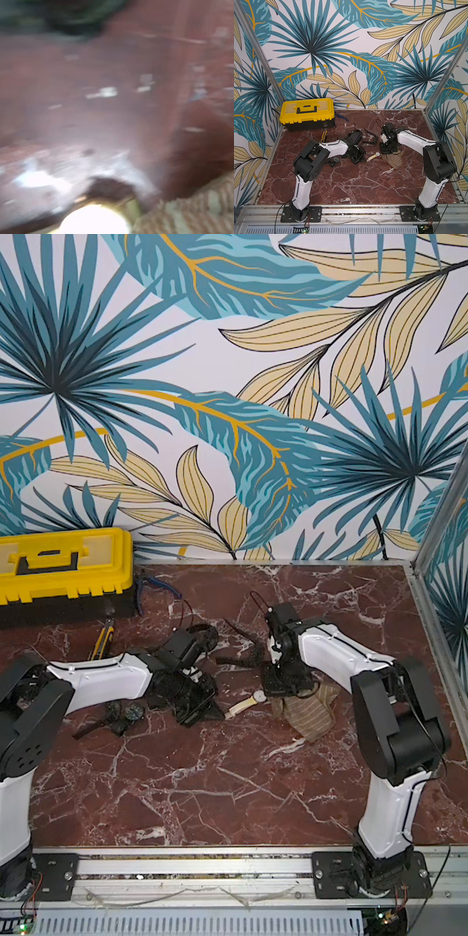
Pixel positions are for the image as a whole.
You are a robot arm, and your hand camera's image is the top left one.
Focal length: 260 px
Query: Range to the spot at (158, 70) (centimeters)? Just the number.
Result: 9.8
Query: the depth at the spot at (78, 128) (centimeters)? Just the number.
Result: 11.2
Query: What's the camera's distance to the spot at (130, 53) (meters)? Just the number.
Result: 0.099
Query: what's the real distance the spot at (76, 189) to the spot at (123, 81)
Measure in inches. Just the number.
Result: 2.0
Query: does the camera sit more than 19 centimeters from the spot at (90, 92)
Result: No
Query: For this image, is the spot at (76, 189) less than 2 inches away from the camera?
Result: No
